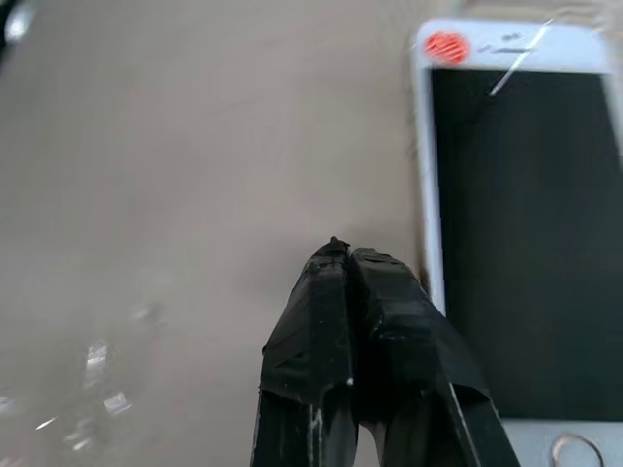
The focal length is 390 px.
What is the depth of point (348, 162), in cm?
11.3
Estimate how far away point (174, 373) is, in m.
0.09
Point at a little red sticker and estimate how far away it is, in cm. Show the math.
Location: (449, 48)
Opposite edges: (425, 41), (469, 52)
Size in pixels = sqrt((469 - 425)**2 + (52 - 41)**2) = 45 px
Physical size ~ 1.4 cm
Depth = focal length * physical size / size in pixels = 390 * 1.4 / 45 = 12.1 cm
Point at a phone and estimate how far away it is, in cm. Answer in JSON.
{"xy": [485, 80], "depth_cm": 11.9}
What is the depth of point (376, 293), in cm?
6.7
